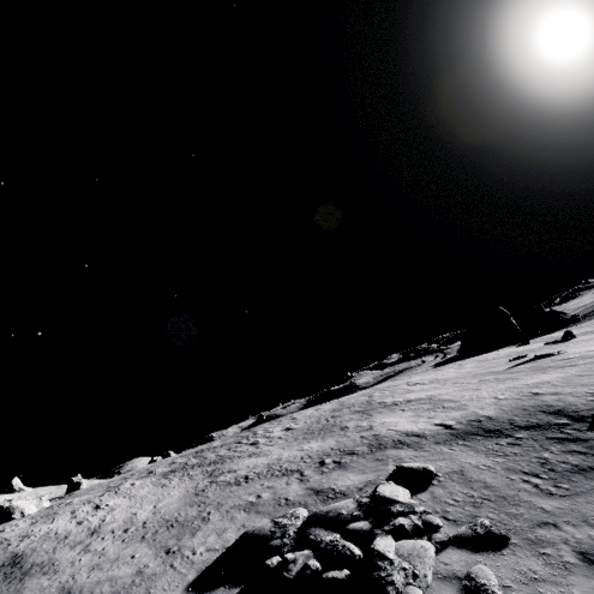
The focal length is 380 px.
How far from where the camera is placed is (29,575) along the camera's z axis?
12.5 metres

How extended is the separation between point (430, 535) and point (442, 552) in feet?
1.49

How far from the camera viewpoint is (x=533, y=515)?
33.4ft

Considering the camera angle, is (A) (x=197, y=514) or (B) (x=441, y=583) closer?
(B) (x=441, y=583)

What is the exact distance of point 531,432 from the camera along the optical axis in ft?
50.1

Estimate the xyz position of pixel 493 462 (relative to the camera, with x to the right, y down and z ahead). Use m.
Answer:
(6.17, 5.23, 13.34)

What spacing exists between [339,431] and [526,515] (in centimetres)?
1379

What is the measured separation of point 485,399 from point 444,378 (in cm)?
1586

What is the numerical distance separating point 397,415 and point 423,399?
3734 mm

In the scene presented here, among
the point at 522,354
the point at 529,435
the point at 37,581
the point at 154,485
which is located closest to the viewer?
the point at 37,581

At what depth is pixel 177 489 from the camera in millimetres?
19927

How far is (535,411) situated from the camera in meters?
17.4

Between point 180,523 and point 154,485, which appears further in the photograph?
point 154,485

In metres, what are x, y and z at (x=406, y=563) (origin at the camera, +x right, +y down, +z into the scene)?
(2.22, 5.55, 8.79)

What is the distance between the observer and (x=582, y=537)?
9.17 meters

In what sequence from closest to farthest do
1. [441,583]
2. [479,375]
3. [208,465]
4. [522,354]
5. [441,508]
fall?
[441,583] < [441,508] < [208,465] < [479,375] < [522,354]

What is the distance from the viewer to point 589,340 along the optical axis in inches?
1761

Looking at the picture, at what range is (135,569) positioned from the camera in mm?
11085

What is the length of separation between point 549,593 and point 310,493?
7.37 m

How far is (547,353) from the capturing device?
1521 inches

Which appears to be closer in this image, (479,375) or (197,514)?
(197,514)

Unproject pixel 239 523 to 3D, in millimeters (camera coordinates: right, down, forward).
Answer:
(-1921, 7173, 12727)

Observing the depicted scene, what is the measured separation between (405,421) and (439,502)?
9555mm
